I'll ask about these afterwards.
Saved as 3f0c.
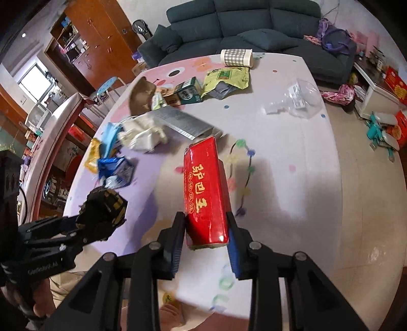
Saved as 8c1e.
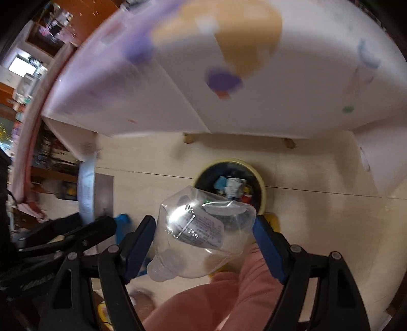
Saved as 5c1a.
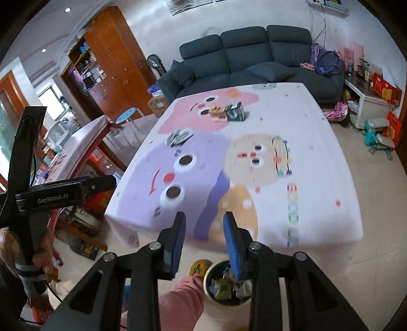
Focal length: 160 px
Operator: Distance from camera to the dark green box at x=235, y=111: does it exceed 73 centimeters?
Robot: No.
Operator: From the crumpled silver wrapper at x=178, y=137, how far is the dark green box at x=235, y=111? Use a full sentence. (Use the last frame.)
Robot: A string stretched from the crumpled silver wrapper at x=178, y=137 to the dark green box at x=235, y=111 would measure 19.6 centimeters.
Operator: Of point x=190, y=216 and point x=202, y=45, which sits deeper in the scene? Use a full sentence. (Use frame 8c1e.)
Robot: In terms of distance to the camera, between point x=190, y=216 and point x=202, y=45 the larger belongs to point x=190, y=216.
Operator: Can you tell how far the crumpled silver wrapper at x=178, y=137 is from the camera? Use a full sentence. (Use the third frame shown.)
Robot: The scene depth at the crumpled silver wrapper at x=178, y=137 is 48.6 centimeters.
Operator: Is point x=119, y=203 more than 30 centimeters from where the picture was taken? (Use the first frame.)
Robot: No.
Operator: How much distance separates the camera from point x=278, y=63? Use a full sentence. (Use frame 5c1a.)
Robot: The distance between the camera and point x=278, y=63 comes out to 110.1 centimeters.
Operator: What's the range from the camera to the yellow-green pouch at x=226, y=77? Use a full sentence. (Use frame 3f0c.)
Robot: The z-distance from the camera to the yellow-green pouch at x=226, y=77 is 29.6 centimeters.
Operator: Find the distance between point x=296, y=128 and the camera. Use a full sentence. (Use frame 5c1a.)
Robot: Point x=296, y=128 sits 36.1 centimeters from the camera.
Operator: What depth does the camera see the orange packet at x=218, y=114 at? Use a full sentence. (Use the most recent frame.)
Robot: Seen from the camera, the orange packet at x=218, y=114 lies at a depth of 46.4 centimeters.
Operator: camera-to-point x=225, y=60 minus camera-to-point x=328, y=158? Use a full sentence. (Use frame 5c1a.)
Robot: The depth of point x=225, y=60 exceeds that of point x=328, y=158 by 130.1 centimeters.
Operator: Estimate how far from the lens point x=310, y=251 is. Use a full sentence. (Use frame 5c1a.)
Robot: The distance between the camera and point x=310, y=251 comes out to 19.6 centimeters.
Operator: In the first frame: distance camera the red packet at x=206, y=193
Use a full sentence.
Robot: From the lens, the red packet at x=206, y=193 is about 11.0 centimeters away.
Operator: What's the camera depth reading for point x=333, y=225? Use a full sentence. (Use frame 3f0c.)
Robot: The camera is separated from point x=333, y=225 by 15.7 centimeters.
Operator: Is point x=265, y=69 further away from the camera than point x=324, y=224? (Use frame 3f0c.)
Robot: Yes.
